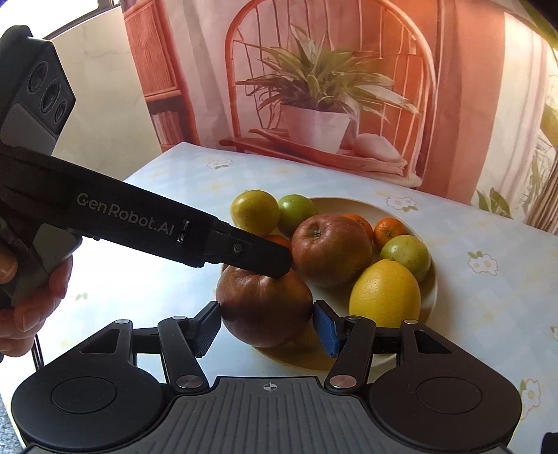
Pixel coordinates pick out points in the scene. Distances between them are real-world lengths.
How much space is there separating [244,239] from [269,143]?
1.601ft

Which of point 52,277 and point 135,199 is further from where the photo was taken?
point 52,277

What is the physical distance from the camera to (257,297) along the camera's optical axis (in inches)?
4.92

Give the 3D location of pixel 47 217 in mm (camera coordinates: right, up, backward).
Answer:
(-70, 9, -61)

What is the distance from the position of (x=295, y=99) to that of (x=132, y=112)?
68.2 centimetres

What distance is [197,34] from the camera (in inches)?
16.13

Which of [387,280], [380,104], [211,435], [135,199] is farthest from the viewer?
[380,104]

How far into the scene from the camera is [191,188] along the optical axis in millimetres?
397

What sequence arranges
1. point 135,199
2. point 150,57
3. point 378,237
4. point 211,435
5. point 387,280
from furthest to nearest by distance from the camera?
point 150,57
point 378,237
point 387,280
point 135,199
point 211,435

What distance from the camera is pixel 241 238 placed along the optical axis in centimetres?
11.3

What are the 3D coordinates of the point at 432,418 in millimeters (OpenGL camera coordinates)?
(35, -37, -37)

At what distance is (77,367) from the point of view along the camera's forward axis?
5.2cm

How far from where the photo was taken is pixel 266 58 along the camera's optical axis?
398mm

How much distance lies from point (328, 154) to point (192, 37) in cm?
39.8

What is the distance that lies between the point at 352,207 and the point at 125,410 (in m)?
0.28

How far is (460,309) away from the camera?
0.631 feet

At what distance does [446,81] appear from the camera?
267 mm

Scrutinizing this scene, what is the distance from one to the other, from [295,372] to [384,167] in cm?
39.5

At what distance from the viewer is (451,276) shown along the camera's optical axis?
22.0 cm

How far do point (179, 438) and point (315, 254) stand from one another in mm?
169

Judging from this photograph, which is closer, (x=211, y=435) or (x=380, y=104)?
(x=211, y=435)

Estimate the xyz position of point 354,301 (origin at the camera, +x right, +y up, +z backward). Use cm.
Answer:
(6.3, -4.1, -17.8)

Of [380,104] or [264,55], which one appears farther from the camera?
[264,55]
